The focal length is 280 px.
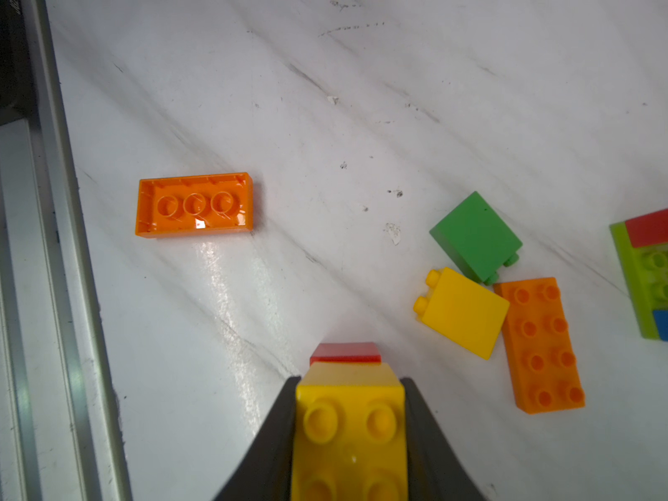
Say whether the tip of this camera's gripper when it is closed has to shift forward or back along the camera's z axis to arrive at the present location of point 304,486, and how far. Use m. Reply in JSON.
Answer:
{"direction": "back", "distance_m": 0.025}

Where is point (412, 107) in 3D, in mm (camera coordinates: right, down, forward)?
(53, -89, 182)

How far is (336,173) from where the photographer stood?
178 mm

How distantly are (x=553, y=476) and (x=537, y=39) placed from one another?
0.838ft

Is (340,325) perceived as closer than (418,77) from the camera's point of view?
Yes

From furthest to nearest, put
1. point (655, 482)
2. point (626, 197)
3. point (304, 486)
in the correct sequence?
point (626, 197), point (655, 482), point (304, 486)

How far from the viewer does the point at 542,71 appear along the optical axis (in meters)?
0.18

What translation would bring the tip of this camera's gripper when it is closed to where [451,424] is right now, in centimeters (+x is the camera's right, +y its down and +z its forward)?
(5.9, 4.1, 5.5)

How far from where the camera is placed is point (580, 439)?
0.15 metres

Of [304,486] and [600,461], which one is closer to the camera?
[304,486]

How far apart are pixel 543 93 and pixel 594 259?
4.23 inches

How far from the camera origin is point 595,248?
163 mm

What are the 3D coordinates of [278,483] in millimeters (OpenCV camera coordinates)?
(-13, 52, 70)

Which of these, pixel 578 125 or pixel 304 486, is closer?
pixel 304 486

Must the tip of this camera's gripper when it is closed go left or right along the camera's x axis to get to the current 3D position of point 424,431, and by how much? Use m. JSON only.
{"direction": "right", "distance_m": 0.017}

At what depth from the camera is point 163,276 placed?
0.17 meters

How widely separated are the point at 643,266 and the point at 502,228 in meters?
0.09

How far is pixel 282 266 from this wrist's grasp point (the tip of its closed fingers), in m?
0.09

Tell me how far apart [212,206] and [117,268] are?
0.229 ft

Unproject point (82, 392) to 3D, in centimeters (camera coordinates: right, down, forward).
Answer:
(-13.9, 7.4, 16.7)

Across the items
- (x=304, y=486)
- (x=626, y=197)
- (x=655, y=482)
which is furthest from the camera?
(x=626, y=197)

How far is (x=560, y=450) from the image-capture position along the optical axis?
0.483ft

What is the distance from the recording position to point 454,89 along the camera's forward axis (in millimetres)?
183

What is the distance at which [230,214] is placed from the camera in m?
0.17

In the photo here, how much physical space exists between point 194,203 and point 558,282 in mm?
222

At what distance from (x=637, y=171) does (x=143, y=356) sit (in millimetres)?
321

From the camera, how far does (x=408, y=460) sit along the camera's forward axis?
0.07 metres
